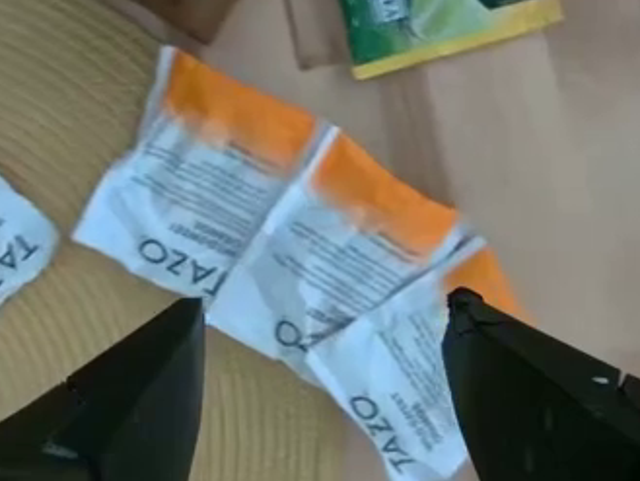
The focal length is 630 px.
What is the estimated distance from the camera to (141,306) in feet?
0.766

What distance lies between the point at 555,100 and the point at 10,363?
8.82 inches

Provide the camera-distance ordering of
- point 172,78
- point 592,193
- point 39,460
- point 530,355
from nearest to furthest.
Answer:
point 39,460 < point 530,355 < point 172,78 < point 592,193

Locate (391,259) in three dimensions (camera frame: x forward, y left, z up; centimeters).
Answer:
(22.4, -2.5, -0.7)

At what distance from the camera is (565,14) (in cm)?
22.9

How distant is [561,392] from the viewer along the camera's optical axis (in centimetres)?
7.5

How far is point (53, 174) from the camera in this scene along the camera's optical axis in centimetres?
22.7

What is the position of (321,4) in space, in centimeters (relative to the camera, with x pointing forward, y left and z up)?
(22.5, 0.0, 8.4)

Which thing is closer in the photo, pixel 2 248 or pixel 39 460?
pixel 39 460

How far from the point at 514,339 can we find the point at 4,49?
0.210m

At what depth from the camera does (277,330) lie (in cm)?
22.3

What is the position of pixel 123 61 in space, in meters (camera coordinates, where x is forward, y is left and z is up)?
(0.224, 0.071, 0.065)

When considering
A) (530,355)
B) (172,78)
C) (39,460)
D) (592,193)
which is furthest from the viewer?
(592,193)

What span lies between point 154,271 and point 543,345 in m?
0.164

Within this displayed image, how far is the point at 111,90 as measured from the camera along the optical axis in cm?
22.5

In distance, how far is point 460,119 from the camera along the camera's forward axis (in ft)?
0.759

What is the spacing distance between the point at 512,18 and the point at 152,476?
206 millimetres

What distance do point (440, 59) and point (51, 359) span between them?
18.2cm

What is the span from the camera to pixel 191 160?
219 mm

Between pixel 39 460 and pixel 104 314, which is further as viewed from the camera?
pixel 104 314

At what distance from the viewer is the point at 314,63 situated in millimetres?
227

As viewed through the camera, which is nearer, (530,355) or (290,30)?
(530,355)

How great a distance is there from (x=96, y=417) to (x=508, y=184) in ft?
0.647
